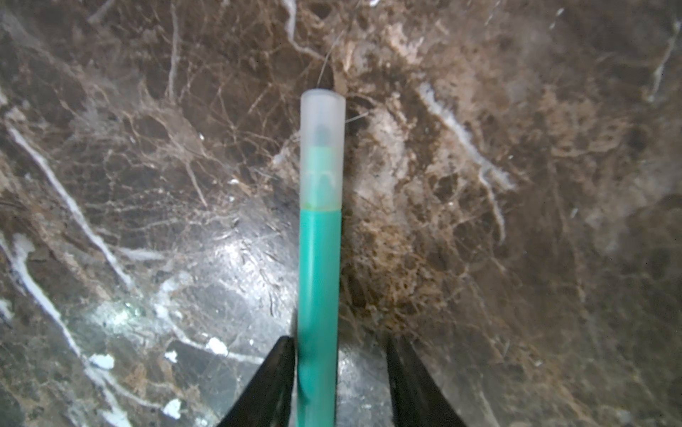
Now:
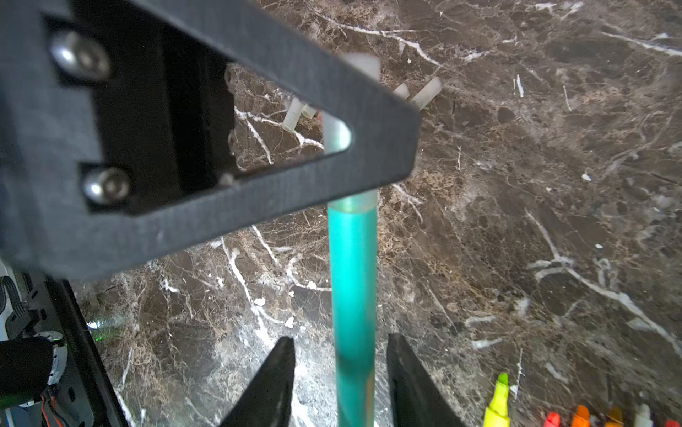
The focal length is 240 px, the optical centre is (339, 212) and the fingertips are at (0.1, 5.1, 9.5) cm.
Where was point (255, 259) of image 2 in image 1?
[77, 268]
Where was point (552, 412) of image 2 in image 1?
out of view
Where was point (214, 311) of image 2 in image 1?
[6, 364]
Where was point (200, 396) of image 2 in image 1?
out of view
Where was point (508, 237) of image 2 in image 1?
out of view
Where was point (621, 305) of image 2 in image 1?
out of view
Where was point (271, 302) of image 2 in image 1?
[128, 366]
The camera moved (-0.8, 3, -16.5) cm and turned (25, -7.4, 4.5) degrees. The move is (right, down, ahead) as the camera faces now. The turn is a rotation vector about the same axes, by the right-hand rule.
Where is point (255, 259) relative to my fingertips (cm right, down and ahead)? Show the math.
Match in image 1: (77, 268)
Lens distortion: small
Without the rotation = (77, 268) rotated by (-25, 7.4, -4.5) degrees = (96, 406)
Disparity in x = 96 - 255 = -159 px
Pixels from centre = 96 - 339 = -243 px
Depth = (focal length · move right - pixels from centre · move ahead) / disparity = (240 · (-0.8) - (-243) · (-16.5)) / (-159) = (-192 - 4009.5) / (-159) = -4201.5 / (-159) = 26.4 cm
Right of the camera ≈ -9.2 cm
Down from the camera ≈ 4.8 cm
From the fingertips = (right, down, depth) - fingertips = (-9.2, 4.8, 26.4) - (0.1, 5.1, 9.5) = (-9.3, -0.3, 16.9) cm
Is that point where the fingertips would close? no
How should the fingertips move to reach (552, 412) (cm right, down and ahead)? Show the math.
Match in image 1: out of view, so can't triangulate
Depth by eye ≈ 17.1 cm
Right of the camera ≈ 15.2 cm
Down from the camera ≈ 13.4 cm
From the fingertips = (right, down, depth) - fingertips = (15.2, 13.4, 17.1) - (0.1, 5.1, 9.5) = (15.1, 8.3, 7.6) cm
Is that point where the fingertips would close? no
